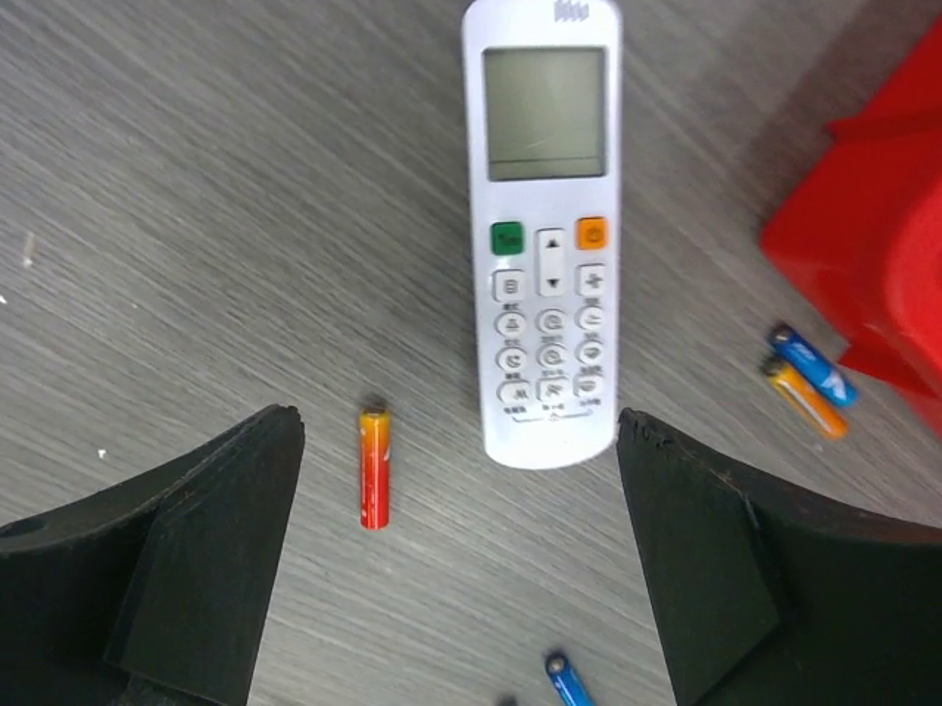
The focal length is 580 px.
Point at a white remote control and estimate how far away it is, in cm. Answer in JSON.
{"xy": [540, 58], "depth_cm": 16.3}
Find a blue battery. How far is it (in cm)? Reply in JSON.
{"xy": [789, 344], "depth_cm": 21.5}
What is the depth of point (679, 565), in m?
0.109
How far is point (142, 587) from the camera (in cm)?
7.7
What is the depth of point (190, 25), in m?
0.164
